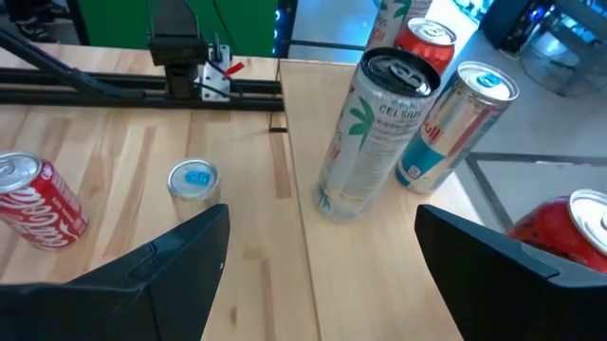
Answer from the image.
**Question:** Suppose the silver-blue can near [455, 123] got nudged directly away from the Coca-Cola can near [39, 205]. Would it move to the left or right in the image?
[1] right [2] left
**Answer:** [1]

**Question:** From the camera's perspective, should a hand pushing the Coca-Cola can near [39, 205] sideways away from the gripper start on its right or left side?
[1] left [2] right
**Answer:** [2]

